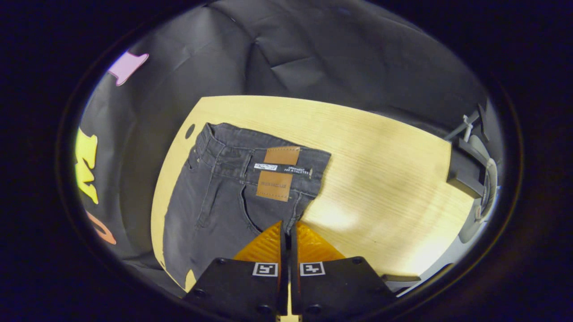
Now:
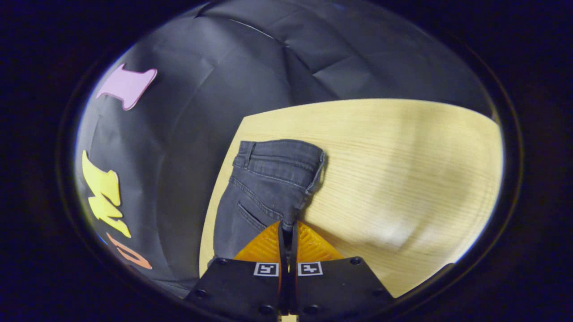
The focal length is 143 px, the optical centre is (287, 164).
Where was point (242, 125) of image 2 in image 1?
[200, 104]
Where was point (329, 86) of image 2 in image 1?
[283, 79]
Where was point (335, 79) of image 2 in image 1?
[290, 74]
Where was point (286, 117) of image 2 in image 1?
[222, 103]
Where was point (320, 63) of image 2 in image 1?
[280, 59]
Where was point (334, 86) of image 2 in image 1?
[287, 79]
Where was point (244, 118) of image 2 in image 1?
[202, 98]
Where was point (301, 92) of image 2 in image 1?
[253, 82]
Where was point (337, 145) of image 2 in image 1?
[235, 122]
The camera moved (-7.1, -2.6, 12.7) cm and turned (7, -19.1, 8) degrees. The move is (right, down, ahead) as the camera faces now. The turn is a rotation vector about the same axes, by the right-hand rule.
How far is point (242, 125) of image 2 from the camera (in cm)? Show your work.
In image 1: (200, 104)
Lens distortion: too large to triangulate
Estimated depth ≈ 40.0 cm
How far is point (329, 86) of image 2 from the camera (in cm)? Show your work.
In image 1: (283, 79)
Lens distortion: too large to triangulate
Estimated depth ≈ 56.9 cm
